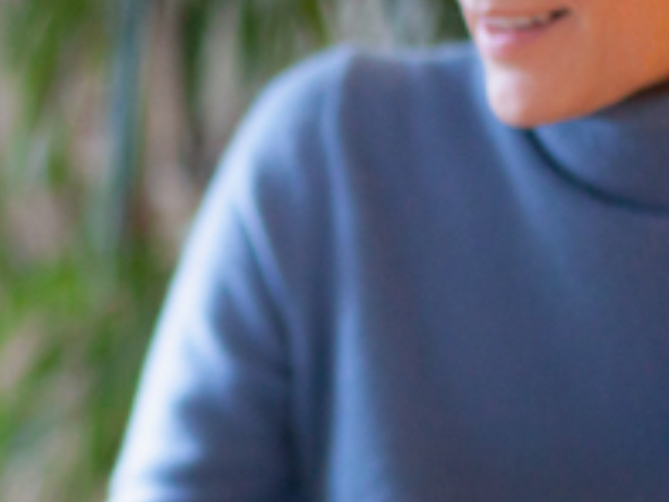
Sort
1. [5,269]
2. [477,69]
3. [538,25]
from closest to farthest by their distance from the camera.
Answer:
[538,25]
[477,69]
[5,269]

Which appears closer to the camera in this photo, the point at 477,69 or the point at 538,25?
the point at 538,25

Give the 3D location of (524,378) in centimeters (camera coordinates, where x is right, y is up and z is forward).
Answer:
(11, -8, 110)

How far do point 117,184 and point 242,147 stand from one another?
0.68 ft

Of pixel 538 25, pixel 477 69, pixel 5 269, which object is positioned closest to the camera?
pixel 538 25

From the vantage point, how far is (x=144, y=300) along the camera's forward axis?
1.50 m

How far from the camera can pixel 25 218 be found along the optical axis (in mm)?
1865

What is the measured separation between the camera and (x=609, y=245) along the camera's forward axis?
1108 millimetres

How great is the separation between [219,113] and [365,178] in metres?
0.66

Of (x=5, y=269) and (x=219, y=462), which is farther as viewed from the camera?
(x=5, y=269)

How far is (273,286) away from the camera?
1.11 metres

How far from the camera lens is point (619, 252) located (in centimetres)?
110

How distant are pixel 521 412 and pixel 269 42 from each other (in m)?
0.47

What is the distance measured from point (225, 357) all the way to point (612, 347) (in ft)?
0.75

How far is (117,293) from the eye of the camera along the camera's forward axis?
149cm

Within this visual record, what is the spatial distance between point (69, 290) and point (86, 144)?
372 millimetres

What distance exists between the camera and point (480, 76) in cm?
118

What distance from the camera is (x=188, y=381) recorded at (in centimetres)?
109

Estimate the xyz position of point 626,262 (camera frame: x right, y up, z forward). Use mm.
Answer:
(171, -6, 1103)

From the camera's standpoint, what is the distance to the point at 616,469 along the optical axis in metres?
1.08

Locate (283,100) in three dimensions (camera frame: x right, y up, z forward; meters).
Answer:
(-0.03, 0.10, 1.18)

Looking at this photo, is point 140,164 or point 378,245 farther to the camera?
point 140,164

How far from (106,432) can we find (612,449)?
0.54 meters
